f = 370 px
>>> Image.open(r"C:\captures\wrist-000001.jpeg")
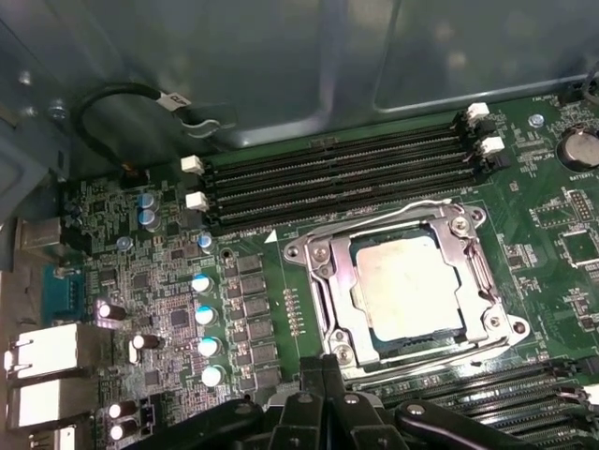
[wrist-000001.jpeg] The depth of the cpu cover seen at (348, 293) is 16.9 centimetres.
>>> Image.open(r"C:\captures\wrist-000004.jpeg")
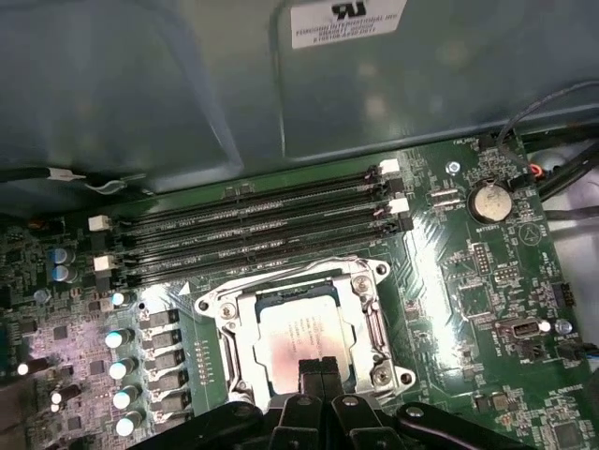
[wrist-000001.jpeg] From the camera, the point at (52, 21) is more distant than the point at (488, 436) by 2.6 centimetres.
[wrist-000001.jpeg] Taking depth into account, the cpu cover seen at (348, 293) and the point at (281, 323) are 3.4 centimetres apart.
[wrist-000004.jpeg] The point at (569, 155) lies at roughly 22.1 centimetres from the camera.
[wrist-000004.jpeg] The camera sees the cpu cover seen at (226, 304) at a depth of 18.6 centimetres.
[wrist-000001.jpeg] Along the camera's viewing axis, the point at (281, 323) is 17.1 centimetres out.
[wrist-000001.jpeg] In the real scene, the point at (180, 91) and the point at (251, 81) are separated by 3.1 centimetres, point to point.
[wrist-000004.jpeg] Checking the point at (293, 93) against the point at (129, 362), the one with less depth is the point at (293, 93).
